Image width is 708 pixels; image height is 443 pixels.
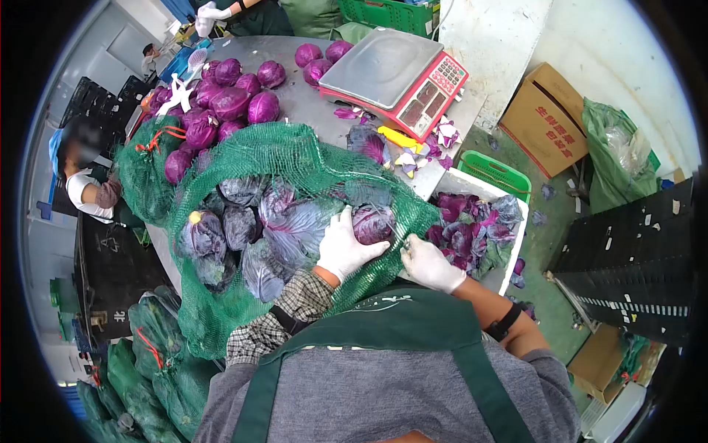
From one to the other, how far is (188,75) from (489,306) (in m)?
1.880

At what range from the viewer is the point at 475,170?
1056 mm

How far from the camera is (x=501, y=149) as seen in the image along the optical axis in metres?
1.296

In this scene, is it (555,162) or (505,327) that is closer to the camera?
(505,327)

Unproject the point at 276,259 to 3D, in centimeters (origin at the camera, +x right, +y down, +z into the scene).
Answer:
(-17.9, 7.6, 44.4)

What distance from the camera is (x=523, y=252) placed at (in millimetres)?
1155

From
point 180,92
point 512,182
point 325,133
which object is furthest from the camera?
point 512,182

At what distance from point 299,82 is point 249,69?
0.330 m

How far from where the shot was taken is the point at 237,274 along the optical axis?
0.521 meters

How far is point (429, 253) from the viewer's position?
1.275 feet

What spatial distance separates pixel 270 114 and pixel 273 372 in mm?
632

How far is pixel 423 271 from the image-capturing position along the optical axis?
0.382m

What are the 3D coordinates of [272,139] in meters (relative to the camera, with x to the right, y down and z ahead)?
(-0.181, -0.167, 0.407)

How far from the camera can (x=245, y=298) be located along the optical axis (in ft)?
1.682

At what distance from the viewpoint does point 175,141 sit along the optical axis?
0.538 meters

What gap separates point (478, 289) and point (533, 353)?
0.152m

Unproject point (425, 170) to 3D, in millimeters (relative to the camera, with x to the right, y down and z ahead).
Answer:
(149, -123, 508)

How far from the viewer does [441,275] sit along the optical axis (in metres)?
0.366

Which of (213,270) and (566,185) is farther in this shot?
(566,185)

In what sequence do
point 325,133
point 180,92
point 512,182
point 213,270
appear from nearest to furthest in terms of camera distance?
1. point 213,270
2. point 325,133
3. point 180,92
4. point 512,182

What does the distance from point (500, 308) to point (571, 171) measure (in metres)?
1.943

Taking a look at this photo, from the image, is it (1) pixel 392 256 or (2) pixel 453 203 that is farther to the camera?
(2) pixel 453 203

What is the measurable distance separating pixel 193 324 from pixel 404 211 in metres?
0.584
